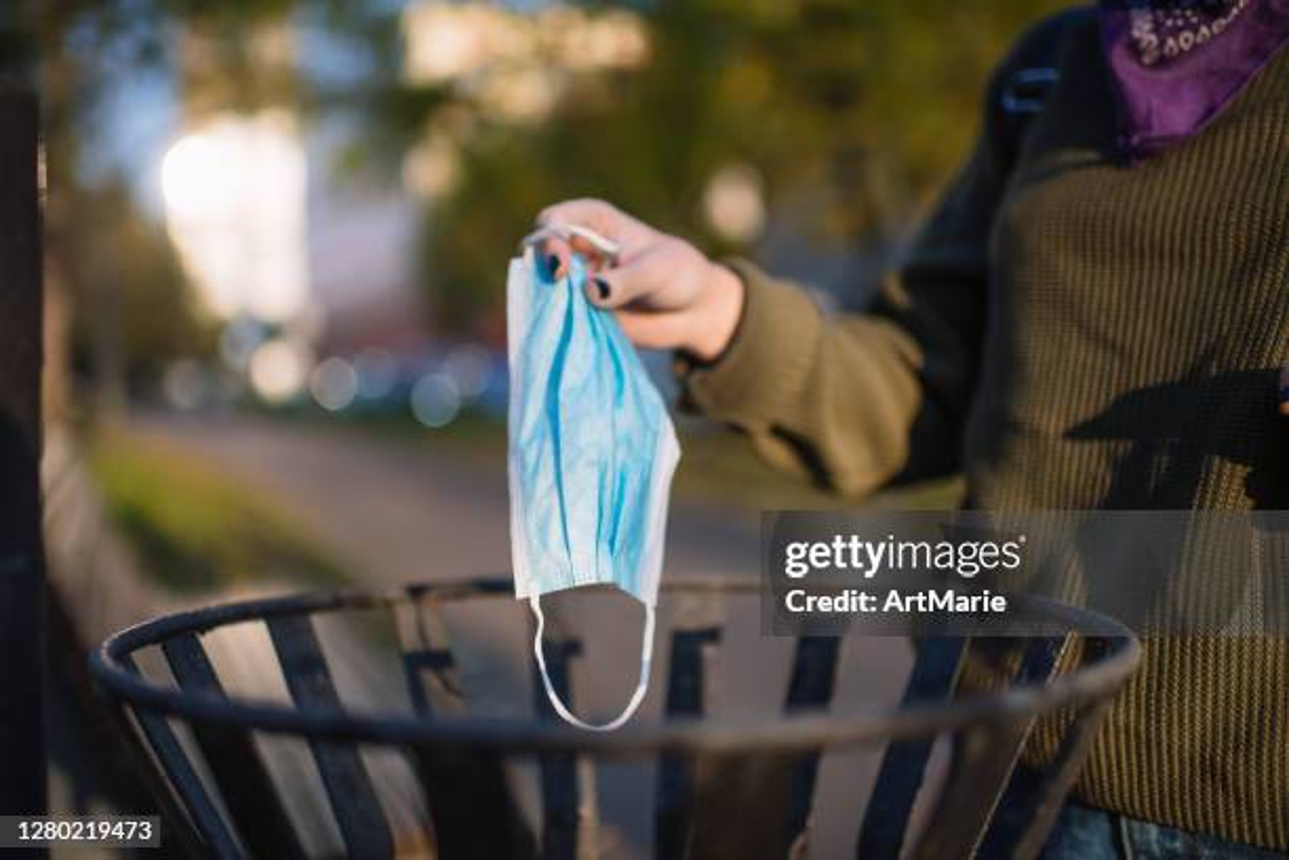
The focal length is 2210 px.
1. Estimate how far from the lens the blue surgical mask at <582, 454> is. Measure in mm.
around 1198 mm
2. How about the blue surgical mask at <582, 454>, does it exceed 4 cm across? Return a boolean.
true
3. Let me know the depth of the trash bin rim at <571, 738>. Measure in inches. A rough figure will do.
around 36 in
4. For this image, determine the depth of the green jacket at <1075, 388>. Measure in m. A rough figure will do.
around 1.33 m
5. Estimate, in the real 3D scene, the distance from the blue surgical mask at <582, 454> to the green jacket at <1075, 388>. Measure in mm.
around 324 mm
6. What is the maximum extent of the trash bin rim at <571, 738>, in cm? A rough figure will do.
around 42 cm
